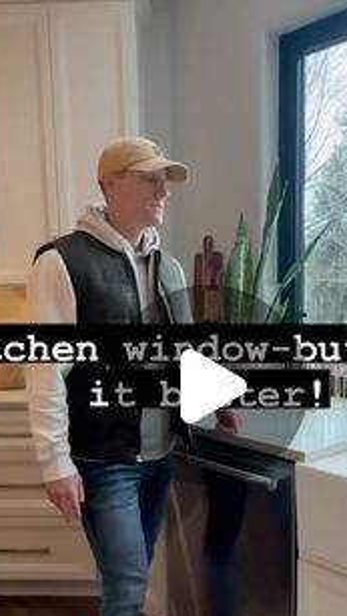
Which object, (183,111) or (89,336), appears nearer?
(89,336)

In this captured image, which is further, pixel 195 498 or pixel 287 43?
pixel 287 43

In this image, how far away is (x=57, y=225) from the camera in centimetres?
245

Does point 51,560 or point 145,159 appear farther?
point 51,560

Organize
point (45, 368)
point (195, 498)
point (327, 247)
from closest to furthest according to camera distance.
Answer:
point (45, 368), point (195, 498), point (327, 247)

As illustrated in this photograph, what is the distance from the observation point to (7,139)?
96.7 inches

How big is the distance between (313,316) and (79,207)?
3.09 ft

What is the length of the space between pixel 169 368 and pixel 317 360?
0.56 metres

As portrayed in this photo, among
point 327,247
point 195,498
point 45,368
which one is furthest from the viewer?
point 327,247

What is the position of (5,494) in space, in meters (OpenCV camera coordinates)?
(-0.62, 0.69, 2.34)

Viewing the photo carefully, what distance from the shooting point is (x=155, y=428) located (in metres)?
1.57

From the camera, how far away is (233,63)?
246 cm

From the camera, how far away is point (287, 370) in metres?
1.94

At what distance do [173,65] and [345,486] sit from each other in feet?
6.23

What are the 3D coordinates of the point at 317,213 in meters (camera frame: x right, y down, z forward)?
(0.52, -0.33, 2.34)

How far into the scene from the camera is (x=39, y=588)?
7.89 feet

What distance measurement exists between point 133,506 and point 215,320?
948mm

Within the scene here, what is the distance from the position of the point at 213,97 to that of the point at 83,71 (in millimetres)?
489

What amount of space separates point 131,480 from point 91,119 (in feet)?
4.57

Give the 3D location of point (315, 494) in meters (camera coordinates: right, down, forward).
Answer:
(0.34, 0.45, 1.49)

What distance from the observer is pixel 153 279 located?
1.61 m

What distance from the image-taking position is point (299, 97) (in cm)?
238

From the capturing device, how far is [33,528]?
2.34 metres
